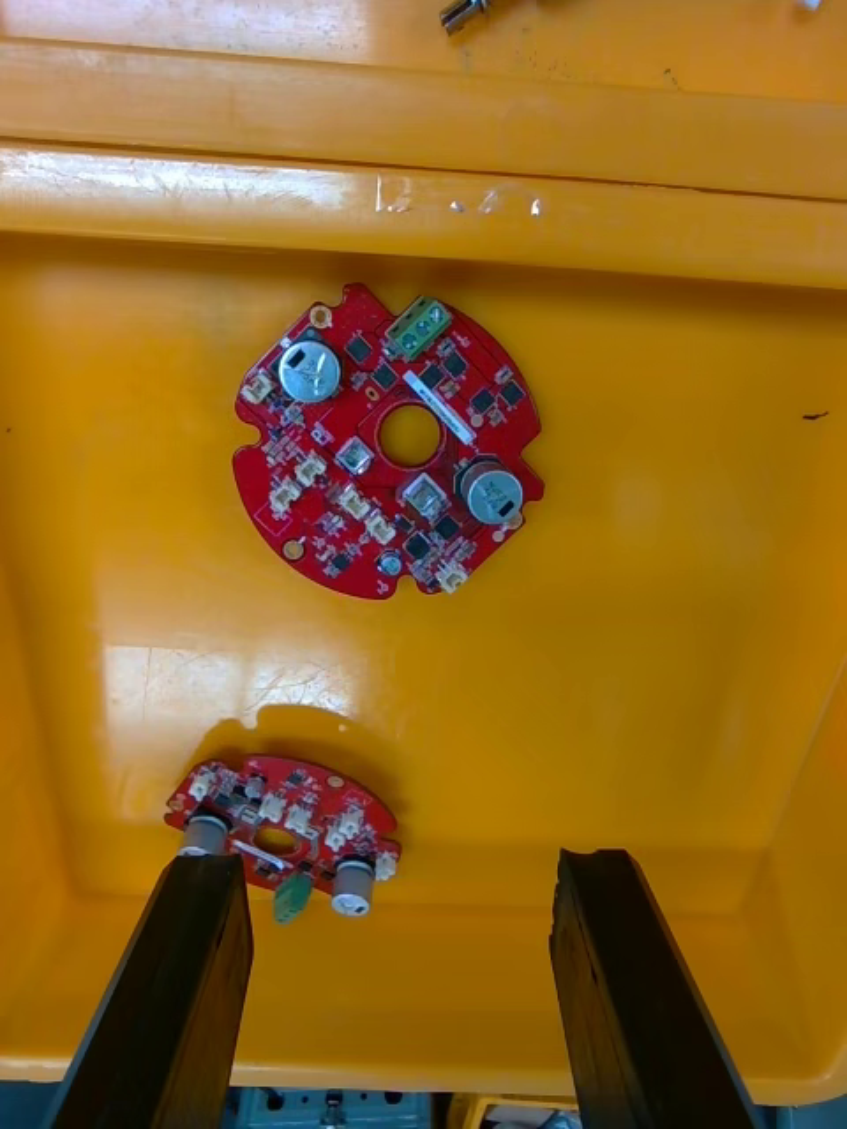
farther from lens, the yellow bin at 666,240 or the round red circuit board at 327,491:
the round red circuit board
measured distance the yellow bin at 666,240 to the round red circuit board at 327,491:
11.5 centimeters
the round red circuit board at 327,491 breadth:
9.1 centimeters
